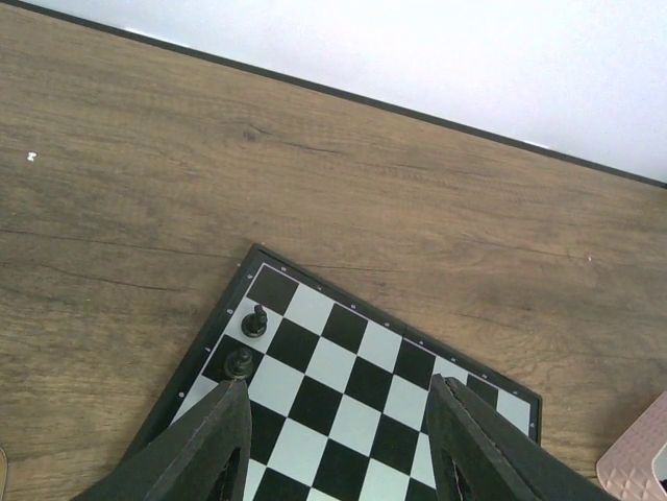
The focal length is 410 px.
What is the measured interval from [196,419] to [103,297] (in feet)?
0.82

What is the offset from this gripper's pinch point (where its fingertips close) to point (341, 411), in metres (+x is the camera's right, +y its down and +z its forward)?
(0.002, 0.076, 0.191)

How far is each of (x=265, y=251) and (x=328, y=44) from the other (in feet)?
0.90

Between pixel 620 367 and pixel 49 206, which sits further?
pixel 620 367

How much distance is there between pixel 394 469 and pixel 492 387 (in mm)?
116

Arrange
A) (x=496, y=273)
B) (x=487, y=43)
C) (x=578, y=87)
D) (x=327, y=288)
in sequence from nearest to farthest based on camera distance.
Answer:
(x=327, y=288)
(x=496, y=273)
(x=487, y=43)
(x=578, y=87)

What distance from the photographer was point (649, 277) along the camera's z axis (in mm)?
533

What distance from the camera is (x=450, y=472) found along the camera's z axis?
0.08m

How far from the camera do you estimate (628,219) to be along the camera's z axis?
0.58m

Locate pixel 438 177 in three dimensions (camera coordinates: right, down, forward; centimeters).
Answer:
(11.7, -8.8, 47.3)

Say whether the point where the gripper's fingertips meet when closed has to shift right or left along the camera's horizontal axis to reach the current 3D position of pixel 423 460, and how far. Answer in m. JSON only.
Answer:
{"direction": "right", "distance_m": 0.061}

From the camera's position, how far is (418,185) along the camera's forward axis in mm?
455

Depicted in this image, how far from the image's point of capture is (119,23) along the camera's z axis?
1.386 ft

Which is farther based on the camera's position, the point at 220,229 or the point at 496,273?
the point at 496,273

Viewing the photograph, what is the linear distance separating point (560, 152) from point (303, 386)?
0.58 metres

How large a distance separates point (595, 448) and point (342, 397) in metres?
0.26

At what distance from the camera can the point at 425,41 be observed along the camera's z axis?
46.3 centimetres

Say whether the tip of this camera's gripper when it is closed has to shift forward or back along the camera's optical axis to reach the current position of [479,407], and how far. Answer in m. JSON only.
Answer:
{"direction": "back", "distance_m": 0.021}

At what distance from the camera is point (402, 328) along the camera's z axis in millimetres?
339

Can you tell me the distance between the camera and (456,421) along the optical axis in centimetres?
7.2

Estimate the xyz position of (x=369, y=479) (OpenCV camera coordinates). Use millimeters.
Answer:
(21, 151, 272)

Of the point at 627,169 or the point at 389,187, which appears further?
the point at 627,169

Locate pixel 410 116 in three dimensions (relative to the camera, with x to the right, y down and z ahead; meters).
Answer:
(0.096, -0.182, 0.538)

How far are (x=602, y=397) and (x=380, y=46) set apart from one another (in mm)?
443

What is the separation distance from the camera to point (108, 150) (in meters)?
0.34

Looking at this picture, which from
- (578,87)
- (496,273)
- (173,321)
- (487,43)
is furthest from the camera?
(578,87)

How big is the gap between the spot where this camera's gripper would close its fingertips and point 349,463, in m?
0.21
